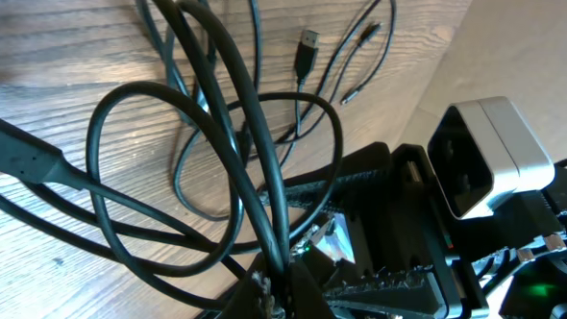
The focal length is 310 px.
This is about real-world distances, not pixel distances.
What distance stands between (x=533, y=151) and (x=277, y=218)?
0.344 feet

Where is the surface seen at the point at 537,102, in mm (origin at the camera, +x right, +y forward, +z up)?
(590, 716, 133)

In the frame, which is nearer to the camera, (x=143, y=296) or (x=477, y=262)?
(x=477, y=262)

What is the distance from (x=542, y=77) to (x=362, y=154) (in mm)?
765

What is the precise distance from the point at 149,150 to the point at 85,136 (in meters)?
0.04

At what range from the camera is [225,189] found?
30.2cm

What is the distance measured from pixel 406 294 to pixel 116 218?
0.604 ft

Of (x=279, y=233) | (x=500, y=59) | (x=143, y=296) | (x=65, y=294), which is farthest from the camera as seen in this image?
(x=500, y=59)

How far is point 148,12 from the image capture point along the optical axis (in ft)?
0.50

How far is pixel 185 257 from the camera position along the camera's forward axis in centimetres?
31.3

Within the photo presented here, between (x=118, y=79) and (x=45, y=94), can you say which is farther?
(x=118, y=79)

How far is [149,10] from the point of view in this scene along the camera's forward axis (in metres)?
0.15

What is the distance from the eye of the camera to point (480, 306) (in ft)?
0.48

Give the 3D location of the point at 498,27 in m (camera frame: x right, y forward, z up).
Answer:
(0.496, 0.712, 0.305)

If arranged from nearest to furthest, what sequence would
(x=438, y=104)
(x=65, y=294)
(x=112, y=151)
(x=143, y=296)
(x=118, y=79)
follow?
(x=118, y=79) < (x=112, y=151) < (x=65, y=294) < (x=143, y=296) < (x=438, y=104)

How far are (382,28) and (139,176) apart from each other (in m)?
0.34

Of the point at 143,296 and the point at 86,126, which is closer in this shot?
the point at 86,126

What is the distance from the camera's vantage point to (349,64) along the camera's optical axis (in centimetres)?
37.2

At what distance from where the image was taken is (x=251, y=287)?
69 mm

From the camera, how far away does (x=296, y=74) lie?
0.29m

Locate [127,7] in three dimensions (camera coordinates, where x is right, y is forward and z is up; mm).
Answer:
(-73, 144, 71)

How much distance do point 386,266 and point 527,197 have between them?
0.09 metres

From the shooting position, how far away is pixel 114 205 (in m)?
0.20
